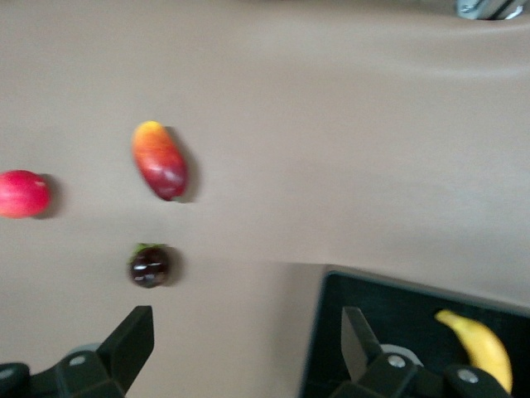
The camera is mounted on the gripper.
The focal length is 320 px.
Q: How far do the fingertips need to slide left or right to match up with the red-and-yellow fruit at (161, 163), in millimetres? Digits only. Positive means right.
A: -138
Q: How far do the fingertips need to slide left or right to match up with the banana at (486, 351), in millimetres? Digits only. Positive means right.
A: 286
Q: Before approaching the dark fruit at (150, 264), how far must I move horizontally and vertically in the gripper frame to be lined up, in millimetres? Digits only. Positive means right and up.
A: [-156, -51]
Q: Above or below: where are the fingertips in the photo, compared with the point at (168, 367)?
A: Above
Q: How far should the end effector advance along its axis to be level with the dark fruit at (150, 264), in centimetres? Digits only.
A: 28.4
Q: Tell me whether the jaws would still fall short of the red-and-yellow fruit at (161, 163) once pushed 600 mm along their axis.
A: No
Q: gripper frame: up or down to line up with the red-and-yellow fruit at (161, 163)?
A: up
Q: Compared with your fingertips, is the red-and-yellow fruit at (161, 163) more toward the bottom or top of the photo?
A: Top
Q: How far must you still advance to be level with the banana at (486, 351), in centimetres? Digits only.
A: 22.6
